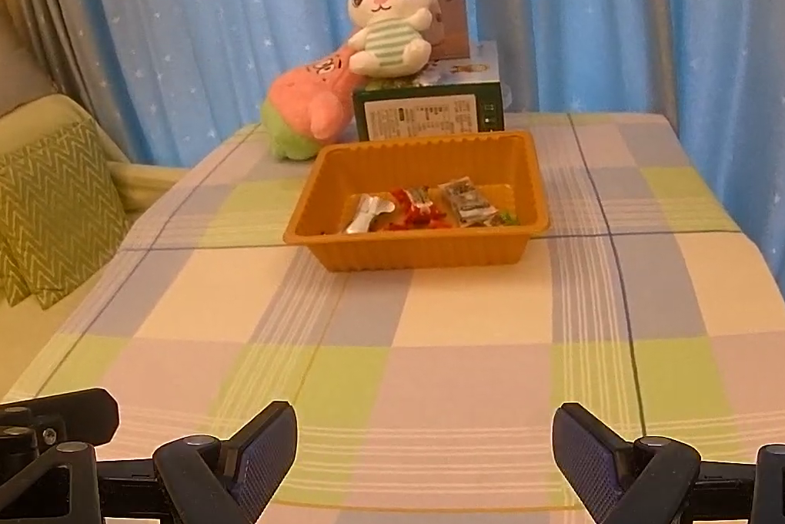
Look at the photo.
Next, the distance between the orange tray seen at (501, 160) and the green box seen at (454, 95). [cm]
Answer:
Just about 11.4 centimetres.
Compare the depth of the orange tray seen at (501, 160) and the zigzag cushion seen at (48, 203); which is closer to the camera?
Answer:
The orange tray, I think.
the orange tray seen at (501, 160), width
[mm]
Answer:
272 millimetres or so.
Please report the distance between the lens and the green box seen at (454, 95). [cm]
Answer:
Its depth is about 74.1 centimetres.
